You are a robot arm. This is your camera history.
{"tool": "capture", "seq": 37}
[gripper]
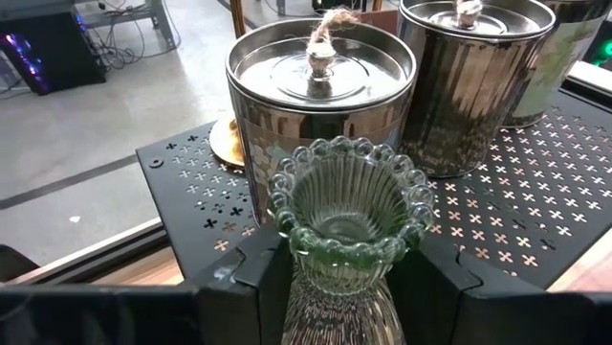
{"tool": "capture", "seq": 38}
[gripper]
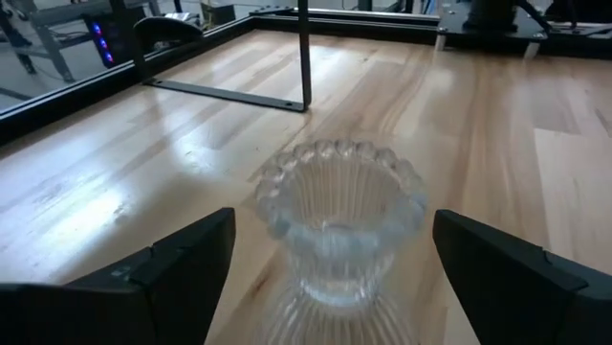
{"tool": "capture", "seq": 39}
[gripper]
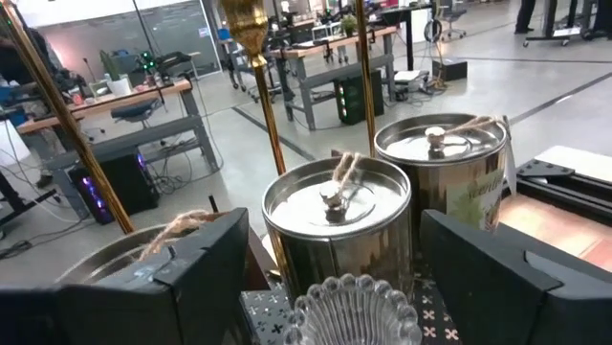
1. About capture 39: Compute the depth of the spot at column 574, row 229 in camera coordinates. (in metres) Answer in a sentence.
It's 0.40 m away.
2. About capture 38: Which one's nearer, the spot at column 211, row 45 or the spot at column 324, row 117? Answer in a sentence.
That's the spot at column 324, row 117.
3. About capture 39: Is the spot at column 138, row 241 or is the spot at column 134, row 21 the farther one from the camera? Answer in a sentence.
My answer is the spot at column 134, row 21.
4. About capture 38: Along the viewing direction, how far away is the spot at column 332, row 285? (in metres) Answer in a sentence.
The depth is 0.13 m.
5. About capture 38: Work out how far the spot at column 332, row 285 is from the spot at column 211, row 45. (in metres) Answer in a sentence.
The distance is about 0.45 m.
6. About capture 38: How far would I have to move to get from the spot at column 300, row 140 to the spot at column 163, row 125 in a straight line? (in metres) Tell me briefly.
Straight line: 0.13 m.
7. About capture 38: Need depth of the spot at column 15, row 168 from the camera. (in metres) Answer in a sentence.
I'd say 0.24 m.
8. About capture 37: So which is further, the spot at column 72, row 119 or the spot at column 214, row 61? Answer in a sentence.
The spot at column 214, row 61 sits farther back.
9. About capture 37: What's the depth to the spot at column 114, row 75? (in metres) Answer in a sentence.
I'd say 2.30 m.
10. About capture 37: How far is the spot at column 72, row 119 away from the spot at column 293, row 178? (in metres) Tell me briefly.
Estimated: 2.37 m.
